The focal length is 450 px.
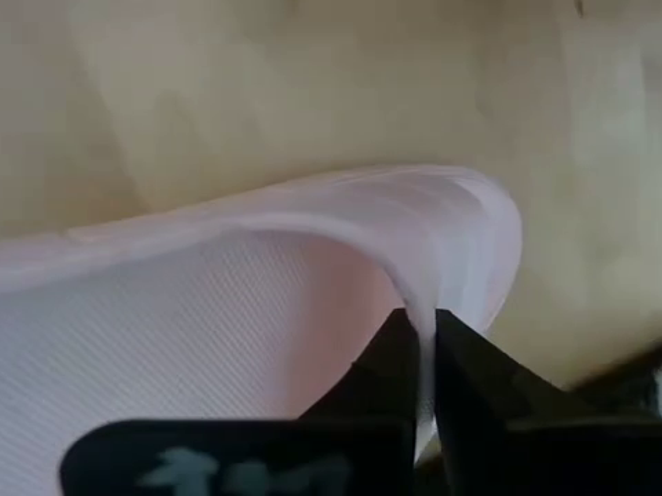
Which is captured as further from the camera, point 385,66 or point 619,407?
point 619,407

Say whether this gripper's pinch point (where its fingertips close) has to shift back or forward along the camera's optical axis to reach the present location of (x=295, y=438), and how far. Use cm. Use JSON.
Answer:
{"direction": "back", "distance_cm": 7.3}

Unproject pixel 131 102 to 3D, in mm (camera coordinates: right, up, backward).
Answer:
(-70, 52, -167)

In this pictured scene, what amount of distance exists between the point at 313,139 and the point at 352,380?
131mm

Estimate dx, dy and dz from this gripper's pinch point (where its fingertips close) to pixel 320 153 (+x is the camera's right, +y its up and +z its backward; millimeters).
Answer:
(-26, 58, -77)

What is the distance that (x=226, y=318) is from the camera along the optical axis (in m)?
0.177

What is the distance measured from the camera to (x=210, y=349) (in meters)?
0.178

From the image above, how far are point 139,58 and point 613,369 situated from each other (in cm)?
28.4

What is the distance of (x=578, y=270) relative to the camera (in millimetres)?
225

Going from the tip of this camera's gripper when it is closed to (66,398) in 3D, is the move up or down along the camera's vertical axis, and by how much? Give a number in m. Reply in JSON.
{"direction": "down", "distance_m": 0.037}

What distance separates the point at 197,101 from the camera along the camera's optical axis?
0.559 ft

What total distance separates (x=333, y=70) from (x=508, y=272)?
0.408 feet

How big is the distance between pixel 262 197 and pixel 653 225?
213 millimetres

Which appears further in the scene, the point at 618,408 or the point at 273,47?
the point at 618,408

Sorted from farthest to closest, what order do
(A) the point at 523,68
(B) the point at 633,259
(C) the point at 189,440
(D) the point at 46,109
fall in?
(B) the point at 633,259, (A) the point at 523,68, (D) the point at 46,109, (C) the point at 189,440

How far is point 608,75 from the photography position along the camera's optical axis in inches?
8.01

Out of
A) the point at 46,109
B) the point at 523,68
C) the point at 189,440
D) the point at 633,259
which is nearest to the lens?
the point at 189,440

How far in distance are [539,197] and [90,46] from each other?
0.196 metres

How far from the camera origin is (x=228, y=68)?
17.0 cm

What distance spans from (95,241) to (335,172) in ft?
0.299

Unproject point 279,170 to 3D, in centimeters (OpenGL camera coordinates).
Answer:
(-2.0, 3.1, -18.1)

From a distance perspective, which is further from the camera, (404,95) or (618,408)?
(618,408)

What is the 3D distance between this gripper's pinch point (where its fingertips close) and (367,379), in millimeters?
43

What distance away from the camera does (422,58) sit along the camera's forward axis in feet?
0.603

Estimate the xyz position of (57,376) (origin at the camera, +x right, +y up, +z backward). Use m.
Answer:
(-0.099, -0.047, -0.172)

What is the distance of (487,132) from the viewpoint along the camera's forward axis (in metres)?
0.197

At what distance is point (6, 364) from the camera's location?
6.65 inches
